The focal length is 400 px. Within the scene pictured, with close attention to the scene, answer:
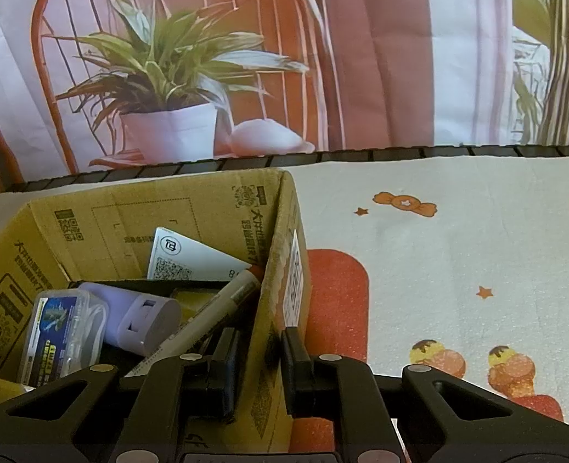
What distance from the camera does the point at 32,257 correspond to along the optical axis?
243 mm

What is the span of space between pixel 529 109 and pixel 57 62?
2.023 feet

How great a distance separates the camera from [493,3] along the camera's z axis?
346mm

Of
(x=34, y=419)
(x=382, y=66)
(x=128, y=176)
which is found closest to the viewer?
(x=34, y=419)

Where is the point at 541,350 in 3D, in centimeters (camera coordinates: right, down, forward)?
(16.7, 7.4, 22.0)

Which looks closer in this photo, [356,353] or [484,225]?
[356,353]

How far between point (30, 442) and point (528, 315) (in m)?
0.287

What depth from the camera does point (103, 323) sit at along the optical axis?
0.660 ft

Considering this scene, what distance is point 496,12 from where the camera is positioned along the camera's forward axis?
1.155 ft

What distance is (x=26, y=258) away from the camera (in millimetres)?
235

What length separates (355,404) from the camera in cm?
7.4

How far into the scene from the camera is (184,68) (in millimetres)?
465

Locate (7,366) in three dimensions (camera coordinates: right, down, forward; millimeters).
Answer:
(-167, 81, 200)

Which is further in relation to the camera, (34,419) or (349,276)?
(349,276)

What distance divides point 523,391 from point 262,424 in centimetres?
17.2

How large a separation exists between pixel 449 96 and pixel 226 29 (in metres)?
0.263

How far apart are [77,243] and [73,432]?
0.244 metres

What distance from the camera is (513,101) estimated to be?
41.2 centimetres

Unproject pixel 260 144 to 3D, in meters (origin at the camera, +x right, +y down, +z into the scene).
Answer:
(-0.030, -0.110, 0.513)

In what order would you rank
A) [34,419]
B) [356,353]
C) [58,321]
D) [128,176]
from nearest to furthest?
1. [34,419]
2. [58,321]
3. [356,353]
4. [128,176]

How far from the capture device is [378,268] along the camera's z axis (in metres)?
0.309

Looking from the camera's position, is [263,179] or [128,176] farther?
[128,176]

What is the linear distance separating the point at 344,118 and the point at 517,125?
8.45 inches
